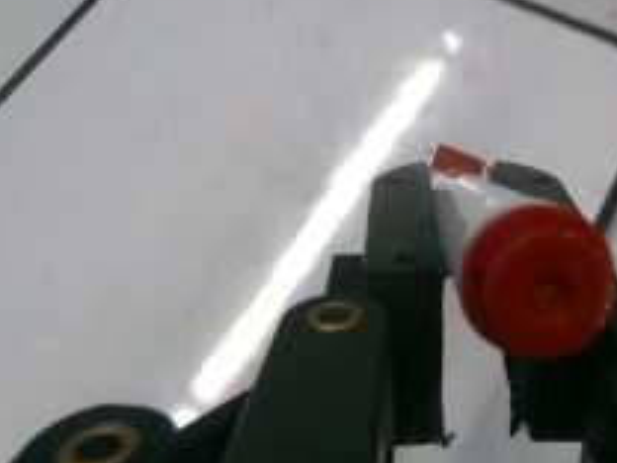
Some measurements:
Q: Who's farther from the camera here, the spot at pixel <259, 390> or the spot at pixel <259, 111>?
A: the spot at pixel <259, 111>
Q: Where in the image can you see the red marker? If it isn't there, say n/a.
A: <526, 268>
